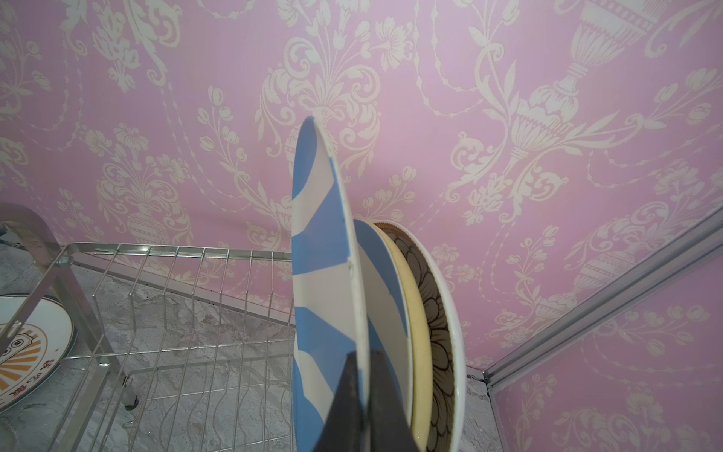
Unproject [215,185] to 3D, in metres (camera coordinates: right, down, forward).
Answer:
(-0.253, -0.059, 0.438)

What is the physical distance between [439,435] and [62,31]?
0.580m

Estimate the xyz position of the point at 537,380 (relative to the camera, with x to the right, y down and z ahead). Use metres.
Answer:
(0.412, 0.349, 0.595)

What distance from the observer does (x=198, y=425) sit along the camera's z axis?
41.8 centimetres

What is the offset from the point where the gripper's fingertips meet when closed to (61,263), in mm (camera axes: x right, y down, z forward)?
(-259, -17, 123)

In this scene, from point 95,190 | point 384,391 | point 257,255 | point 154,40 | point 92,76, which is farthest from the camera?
point 95,190

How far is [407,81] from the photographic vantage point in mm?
322

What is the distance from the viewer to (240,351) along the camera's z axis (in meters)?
0.517

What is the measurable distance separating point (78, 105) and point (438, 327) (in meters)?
0.570

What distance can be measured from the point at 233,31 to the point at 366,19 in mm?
163

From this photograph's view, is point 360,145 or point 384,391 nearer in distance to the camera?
point 384,391

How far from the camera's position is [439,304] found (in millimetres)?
153

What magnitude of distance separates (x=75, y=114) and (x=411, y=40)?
1.673ft

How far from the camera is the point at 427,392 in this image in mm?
135

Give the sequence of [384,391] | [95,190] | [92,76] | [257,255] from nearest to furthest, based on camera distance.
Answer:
[384,391] < [257,255] < [92,76] < [95,190]

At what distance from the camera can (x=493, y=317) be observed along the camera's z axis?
0.569m

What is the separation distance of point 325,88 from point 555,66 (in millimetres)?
279

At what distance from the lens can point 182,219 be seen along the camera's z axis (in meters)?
0.489

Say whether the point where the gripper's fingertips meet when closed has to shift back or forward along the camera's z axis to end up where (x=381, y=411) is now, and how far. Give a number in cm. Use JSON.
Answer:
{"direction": "back", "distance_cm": 2.9}

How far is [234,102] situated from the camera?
357 mm

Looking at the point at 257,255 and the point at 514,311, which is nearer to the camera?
the point at 257,255

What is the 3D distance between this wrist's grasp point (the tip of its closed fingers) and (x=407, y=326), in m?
0.050

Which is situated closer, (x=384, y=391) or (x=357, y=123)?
(x=384, y=391)

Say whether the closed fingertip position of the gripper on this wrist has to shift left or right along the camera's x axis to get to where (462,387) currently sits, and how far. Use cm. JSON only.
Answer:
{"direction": "right", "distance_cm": 5.4}

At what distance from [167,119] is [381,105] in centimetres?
32.0

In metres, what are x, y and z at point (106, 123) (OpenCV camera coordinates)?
(-0.398, -0.142, 0.393)

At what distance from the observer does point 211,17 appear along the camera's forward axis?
30.4cm
